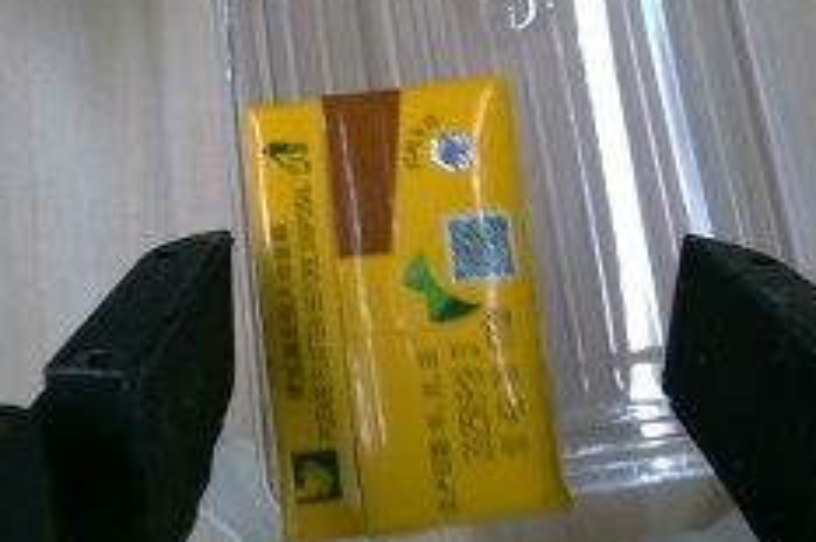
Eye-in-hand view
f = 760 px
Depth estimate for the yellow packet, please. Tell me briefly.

Depth: 10.3 centimeters.

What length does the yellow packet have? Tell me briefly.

Somewhere around 6.1 centimeters.

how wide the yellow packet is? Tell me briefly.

About 3.8 centimeters across.

